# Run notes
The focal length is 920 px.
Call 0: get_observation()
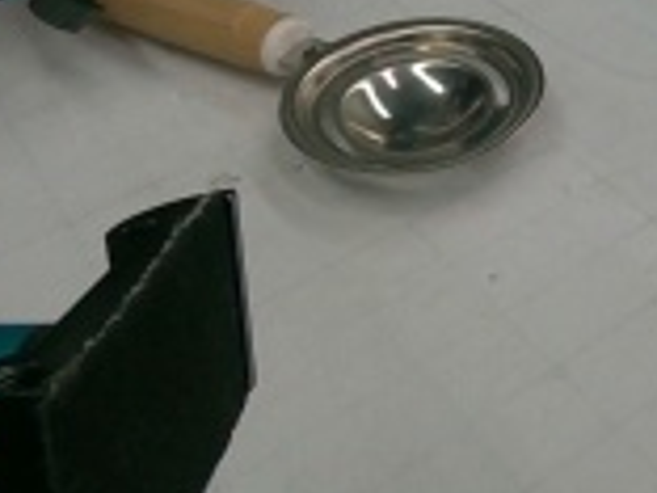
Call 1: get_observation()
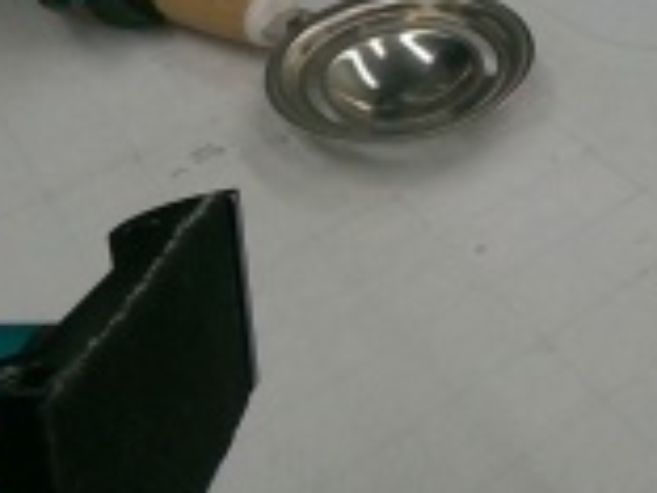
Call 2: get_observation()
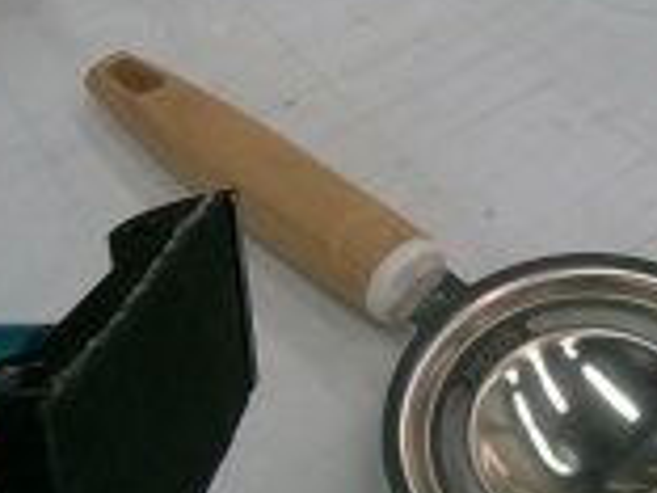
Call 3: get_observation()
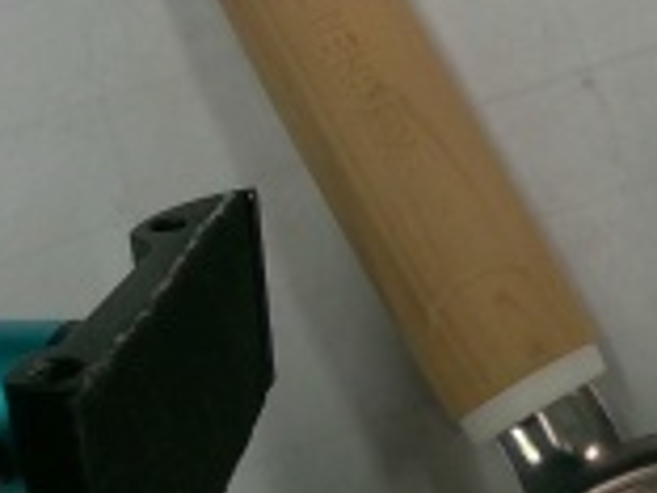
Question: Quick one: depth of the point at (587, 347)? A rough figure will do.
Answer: 11 centimetres.

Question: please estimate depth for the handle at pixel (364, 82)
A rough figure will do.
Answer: 12 centimetres.

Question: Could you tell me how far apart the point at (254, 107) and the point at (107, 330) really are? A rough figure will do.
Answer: 7 centimetres.

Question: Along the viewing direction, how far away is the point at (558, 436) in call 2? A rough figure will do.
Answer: 16 centimetres.

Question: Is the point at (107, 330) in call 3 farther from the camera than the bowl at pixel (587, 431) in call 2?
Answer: Nope.

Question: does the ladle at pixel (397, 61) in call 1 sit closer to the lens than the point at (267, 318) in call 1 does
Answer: Nope.

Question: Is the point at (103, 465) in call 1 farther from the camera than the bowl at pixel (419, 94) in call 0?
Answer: Nope.

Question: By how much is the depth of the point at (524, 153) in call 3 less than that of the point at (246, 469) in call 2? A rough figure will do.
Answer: 5 centimetres.

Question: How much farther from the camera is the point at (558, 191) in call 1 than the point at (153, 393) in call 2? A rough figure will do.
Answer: 14 centimetres.

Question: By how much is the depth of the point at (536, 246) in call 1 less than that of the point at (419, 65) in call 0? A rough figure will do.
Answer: 6 centimetres.

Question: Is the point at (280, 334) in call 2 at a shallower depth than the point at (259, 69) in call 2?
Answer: Yep.

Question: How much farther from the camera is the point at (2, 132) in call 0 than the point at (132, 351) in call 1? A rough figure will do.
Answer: 21 centimetres.

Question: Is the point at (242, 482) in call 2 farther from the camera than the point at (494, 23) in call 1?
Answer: Nope.

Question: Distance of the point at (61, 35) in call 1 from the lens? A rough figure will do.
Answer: 31 centimetres.

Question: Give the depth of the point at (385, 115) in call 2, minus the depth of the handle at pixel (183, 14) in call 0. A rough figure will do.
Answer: -5 centimetres.

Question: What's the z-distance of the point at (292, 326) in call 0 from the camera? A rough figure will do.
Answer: 22 centimetres.

